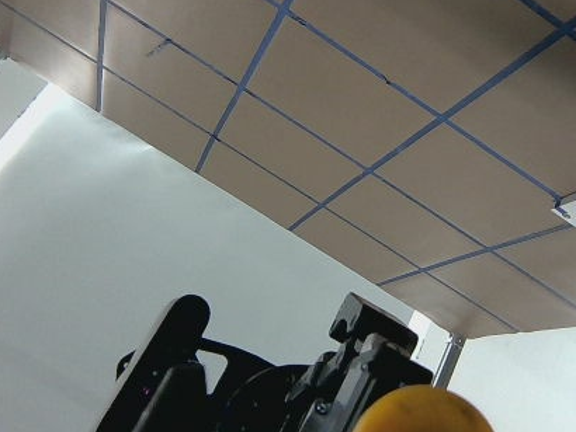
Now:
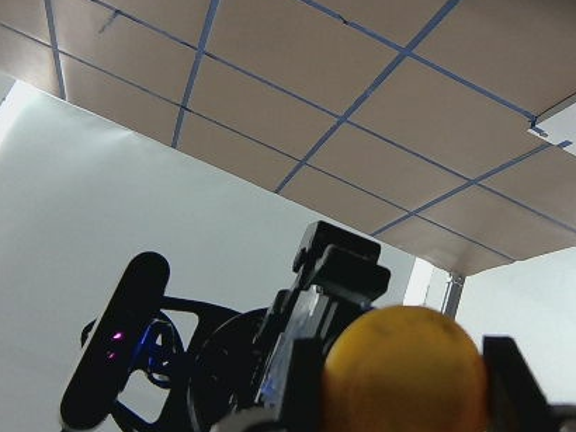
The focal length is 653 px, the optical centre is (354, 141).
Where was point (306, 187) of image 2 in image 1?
[320, 229]
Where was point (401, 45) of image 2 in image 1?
[438, 111]
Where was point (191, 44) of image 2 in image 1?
[234, 80]
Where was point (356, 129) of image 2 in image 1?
[380, 182]
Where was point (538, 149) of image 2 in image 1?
[559, 228]
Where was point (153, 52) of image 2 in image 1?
[195, 82]
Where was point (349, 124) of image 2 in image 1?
[374, 176]
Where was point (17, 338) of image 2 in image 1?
[10, 337]
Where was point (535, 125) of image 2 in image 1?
[560, 206]
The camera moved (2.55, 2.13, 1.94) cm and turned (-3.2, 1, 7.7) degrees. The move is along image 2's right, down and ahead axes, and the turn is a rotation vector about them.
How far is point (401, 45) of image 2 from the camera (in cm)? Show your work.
Match in image 1: (438, 111)
Lens distortion: small
Corrected for the turn = (438, 111) rotated by (3.2, -1, -7.7) degrees = (420, 64)
Shift in x = 420 - 401 = 19 px
Pixels from centre = 420 - 354 = 66 px
Depth = (focal length * move right - pixels from centre * move ahead) / shift = (653 * 2.55 - 66 * 1.94) / 19 = (1665.15 - 128.04) / 19 = 1537.11 / 19 = 80.9 cm
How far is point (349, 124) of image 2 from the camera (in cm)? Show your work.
Match in image 1: (374, 176)
Lens distortion: small
Corrected for the turn = (374, 176) rotated by (3.2, -1, -7.7) degrees = (365, 137)
Shift in x = 365 - 349 = 16 px
Pixels from centre = 365 - 354 = 11 px
Depth = (focal length * move right - pixels from centre * move ahead) / shift = (653 * 2.55 - 11 * 1.94) / 16 = (1665.15 - 21.34) / 16 = 1643.81 / 16 = 102.7 cm
